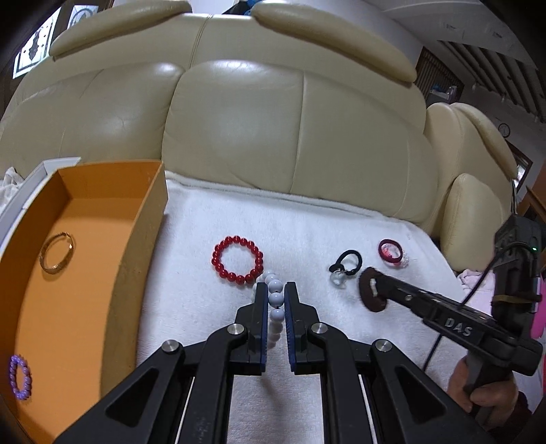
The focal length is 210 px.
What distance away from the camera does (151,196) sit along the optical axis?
0.188 m

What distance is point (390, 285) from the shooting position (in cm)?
16.5

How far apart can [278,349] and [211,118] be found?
34.9 cm

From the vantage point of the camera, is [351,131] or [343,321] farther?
[351,131]

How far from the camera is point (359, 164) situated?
0.355 metres

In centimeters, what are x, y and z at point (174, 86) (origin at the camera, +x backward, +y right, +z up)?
(-31.0, -19.8, 29.7)

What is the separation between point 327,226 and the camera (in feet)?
1.059

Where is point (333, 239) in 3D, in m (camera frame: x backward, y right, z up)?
(-0.303, 0.090, -0.008)

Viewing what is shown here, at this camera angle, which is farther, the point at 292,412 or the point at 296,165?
the point at 296,165

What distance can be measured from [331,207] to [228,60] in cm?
37.4

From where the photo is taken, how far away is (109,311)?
0.102 meters

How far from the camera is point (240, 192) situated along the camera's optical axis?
33.5 cm

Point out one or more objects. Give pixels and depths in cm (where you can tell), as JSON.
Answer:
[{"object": "white bead bracelet", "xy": [275, 301]}, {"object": "cream leather sofa", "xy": [290, 130], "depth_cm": 31.7}, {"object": "white towel", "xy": [341, 225], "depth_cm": 33.6}, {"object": "red bead bracelet", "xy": [238, 260]}, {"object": "orange box", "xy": [143, 219], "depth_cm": 17.3}]

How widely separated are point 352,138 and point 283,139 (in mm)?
133

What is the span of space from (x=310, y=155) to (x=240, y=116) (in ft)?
0.444

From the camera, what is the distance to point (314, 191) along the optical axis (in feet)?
1.171

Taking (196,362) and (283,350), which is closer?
(196,362)

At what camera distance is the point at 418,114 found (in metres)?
0.476
